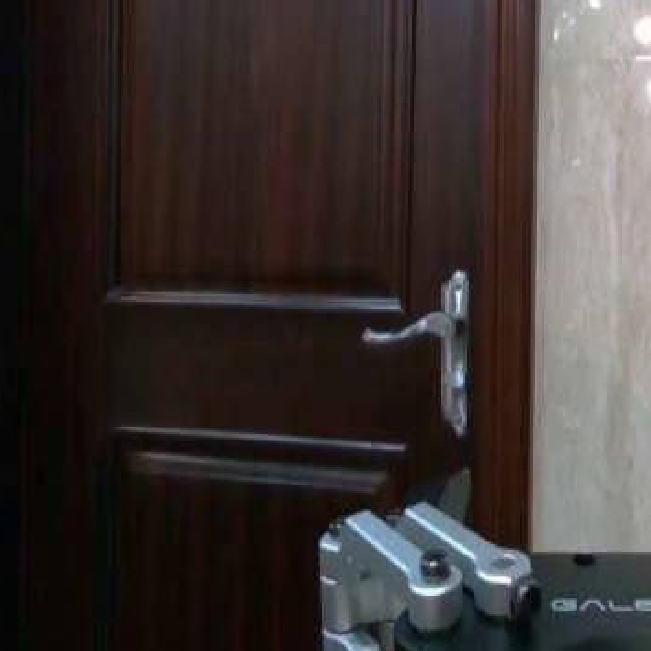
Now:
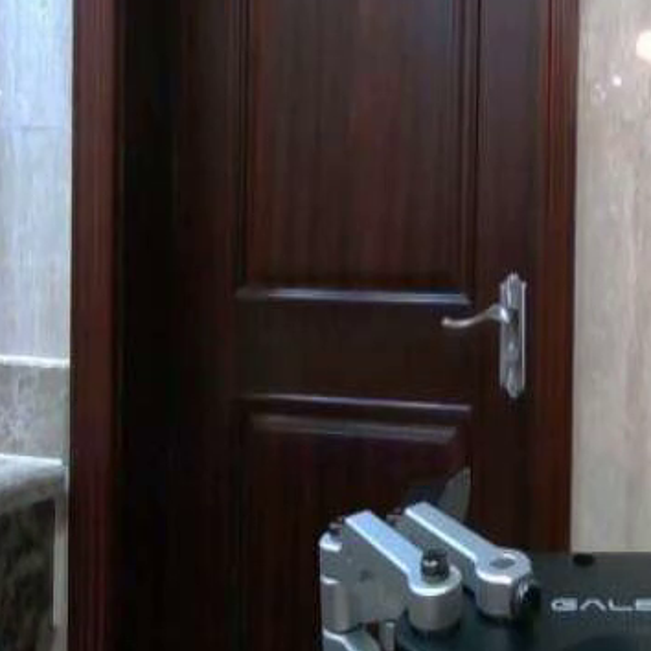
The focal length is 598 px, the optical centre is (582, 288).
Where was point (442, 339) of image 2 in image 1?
[366, 357]
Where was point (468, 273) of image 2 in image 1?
[400, 270]
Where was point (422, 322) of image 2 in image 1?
[340, 335]
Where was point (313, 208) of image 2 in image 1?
[205, 186]
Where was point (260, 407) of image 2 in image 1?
[137, 443]
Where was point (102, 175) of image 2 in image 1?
out of view
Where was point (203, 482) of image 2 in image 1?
[65, 540]
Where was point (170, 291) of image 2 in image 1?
[22, 294]
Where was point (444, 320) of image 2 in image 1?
[367, 333]
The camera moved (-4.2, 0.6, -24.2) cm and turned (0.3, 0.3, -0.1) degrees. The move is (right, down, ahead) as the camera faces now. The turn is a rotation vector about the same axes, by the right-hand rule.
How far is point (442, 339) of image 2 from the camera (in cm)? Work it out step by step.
Match in image 1: (366, 357)
Lens distortion: small, but non-square pixels can throw off triangulation
Estimated depth ≈ 100.1 cm
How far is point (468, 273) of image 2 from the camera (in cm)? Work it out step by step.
Match in image 1: (400, 270)
Lens distortion: small
Without the rotation = (400, 270) rotated by (-0.3, -0.3, 0.1) degrees = (397, 273)
Disparity in x = 397 - 468 = -71 px
Pixels from centre = 397 - 582 = -185 px
Depth = (focal length × move right - pixels from centre × move ahead) / disparity = (598 × (-4.2) - (-185) × (-24.2)) / (-71) = (-2511.6 - 4477) / (-71) = -6988.6 / (-71) = 98.4 cm
